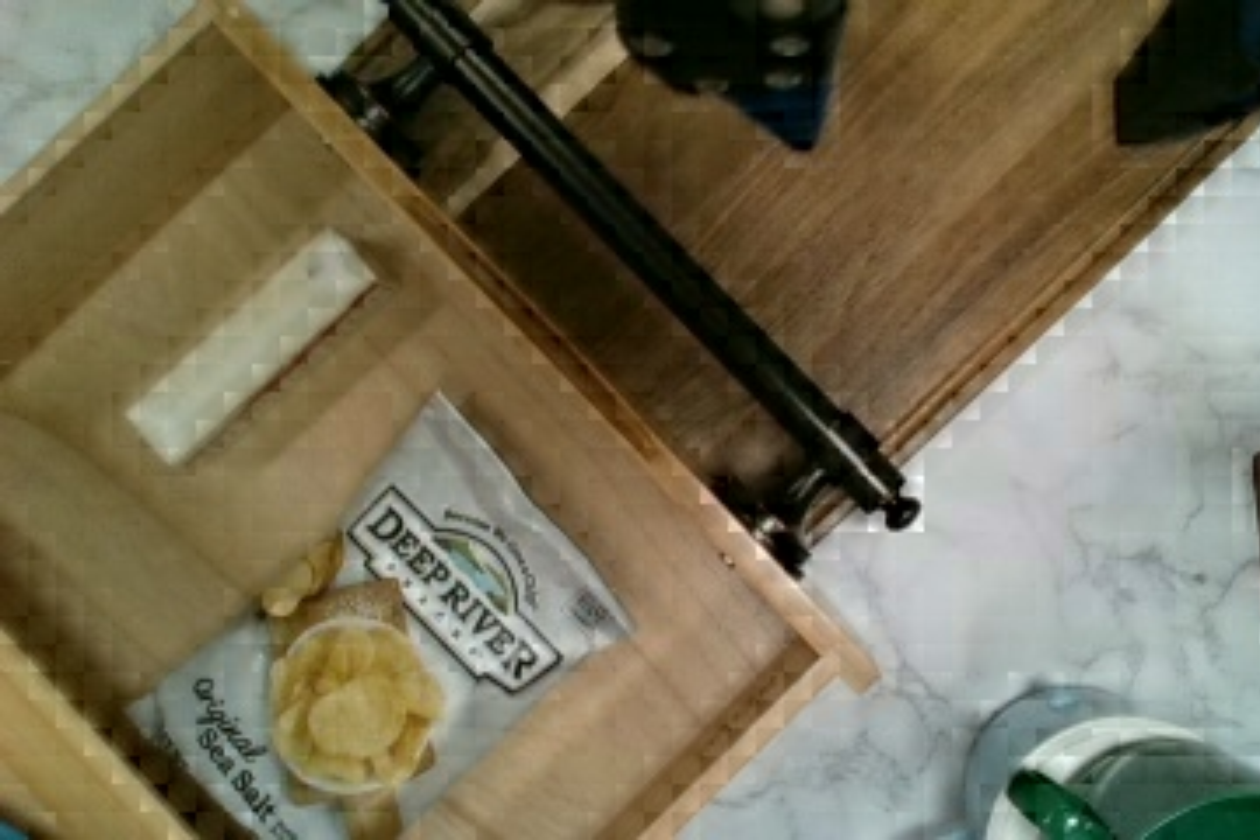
> Let's figure out how wide the small pale wood block is.
3.0 centimeters
> Kindly provide the distance between the small pale wood block at (253, 344) and the cutting board at (946, 225).
30.2 centimeters
> Tell me how long the small pale wood block is, end to end.
11.7 centimeters
